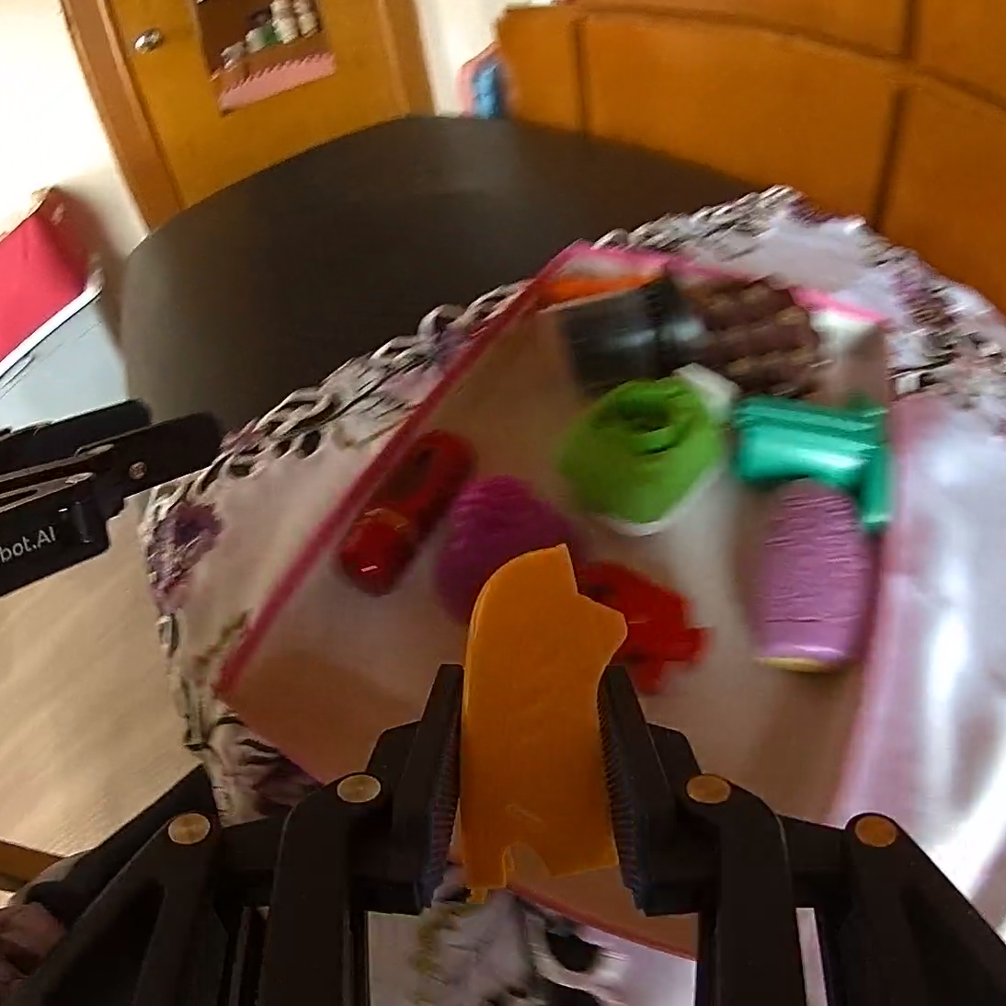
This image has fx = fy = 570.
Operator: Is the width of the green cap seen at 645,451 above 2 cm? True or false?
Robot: true
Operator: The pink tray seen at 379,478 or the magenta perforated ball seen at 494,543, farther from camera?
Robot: pink tray
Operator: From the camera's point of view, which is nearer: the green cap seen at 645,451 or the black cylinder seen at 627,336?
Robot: green cap
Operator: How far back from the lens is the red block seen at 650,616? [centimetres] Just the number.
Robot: 17.5
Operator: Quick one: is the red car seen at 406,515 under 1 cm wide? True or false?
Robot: false
